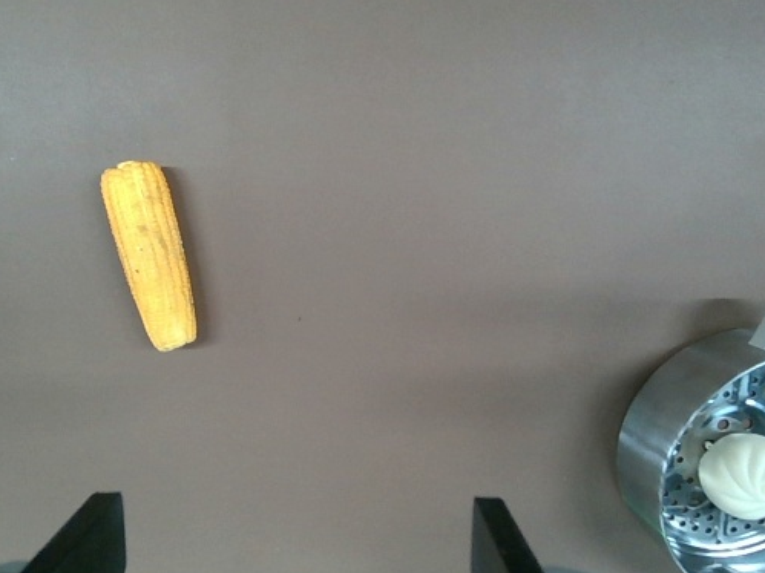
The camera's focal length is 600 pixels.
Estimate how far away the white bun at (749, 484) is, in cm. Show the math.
True size ≈ 8.0 cm
Edge pixels: (731, 434), (763, 519)
Size in pixels = √((763 − 731)² + (519 − 434)²) = 91 px
Distance = focal length × true size ÷ size in pixels = 600 × 8.0 ÷ 91 = 52.7 cm
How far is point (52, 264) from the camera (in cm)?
51.2
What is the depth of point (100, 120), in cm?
49.0
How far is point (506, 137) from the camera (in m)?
0.505
